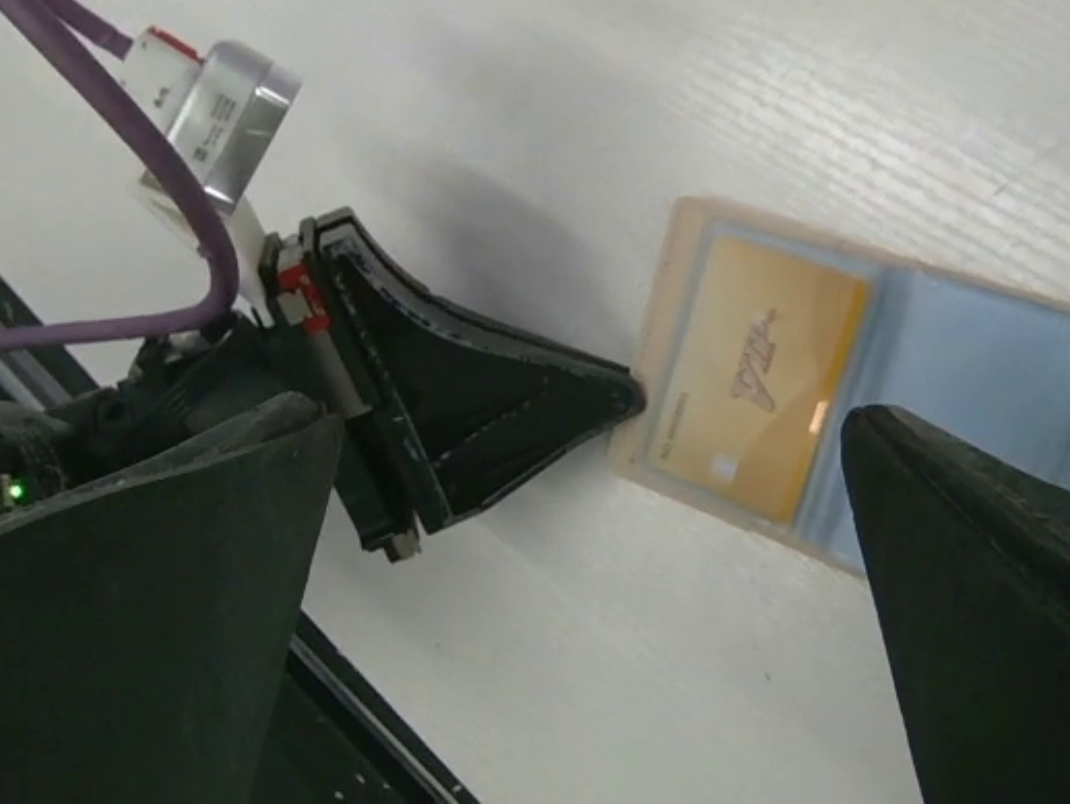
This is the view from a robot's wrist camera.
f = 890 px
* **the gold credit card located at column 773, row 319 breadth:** 56 mm
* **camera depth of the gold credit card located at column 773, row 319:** 306 mm
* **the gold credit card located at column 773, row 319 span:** 88 mm
